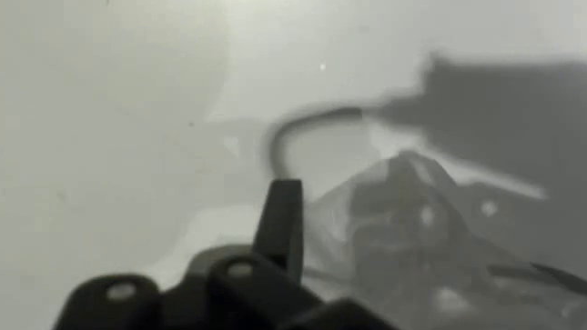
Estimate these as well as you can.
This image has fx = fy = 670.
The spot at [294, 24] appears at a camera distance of 302 millimetres.
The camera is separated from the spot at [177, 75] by 313 millimetres.
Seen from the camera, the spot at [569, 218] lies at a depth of 309 millimetres.
